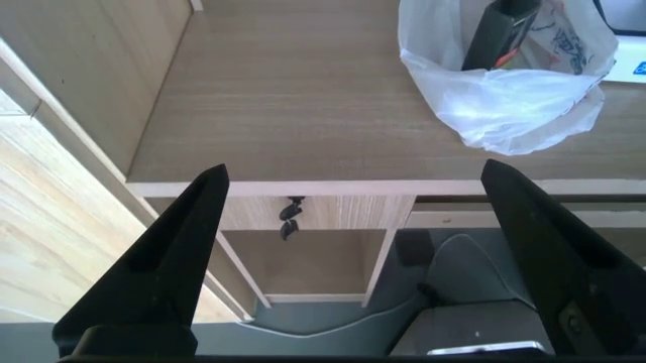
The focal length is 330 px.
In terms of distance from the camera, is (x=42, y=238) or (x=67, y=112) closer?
(x=67, y=112)

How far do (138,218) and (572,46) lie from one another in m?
0.500

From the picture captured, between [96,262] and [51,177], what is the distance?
0.220m

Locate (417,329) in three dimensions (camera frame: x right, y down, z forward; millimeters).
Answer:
(249, 354, 853)

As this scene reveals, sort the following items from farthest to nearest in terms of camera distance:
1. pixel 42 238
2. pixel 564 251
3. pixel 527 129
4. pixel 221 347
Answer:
pixel 221 347 > pixel 42 238 > pixel 527 129 > pixel 564 251

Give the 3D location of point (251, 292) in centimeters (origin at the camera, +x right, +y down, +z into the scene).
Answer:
(-16.8, 25.5, 83.1)

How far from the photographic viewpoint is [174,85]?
39.9 cm

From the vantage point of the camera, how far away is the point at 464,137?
12.91 inches

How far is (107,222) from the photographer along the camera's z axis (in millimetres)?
368

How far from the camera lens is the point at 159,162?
0.337 m

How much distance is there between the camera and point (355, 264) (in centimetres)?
84.2

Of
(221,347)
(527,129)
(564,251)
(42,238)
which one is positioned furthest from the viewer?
(221,347)

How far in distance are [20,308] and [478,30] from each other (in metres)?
0.917

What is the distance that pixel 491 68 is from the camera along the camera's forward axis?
0.357 m

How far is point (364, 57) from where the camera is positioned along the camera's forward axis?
42.6cm

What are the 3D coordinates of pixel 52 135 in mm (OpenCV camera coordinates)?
(-201, -41, 252)

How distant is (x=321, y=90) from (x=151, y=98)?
0.193 meters

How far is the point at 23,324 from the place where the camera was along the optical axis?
89.6cm

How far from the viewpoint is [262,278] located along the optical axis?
798 mm

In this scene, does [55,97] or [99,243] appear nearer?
[55,97]

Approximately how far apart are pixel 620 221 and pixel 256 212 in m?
0.464

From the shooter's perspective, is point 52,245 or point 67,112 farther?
point 52,245

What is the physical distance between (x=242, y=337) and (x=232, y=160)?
0.670m
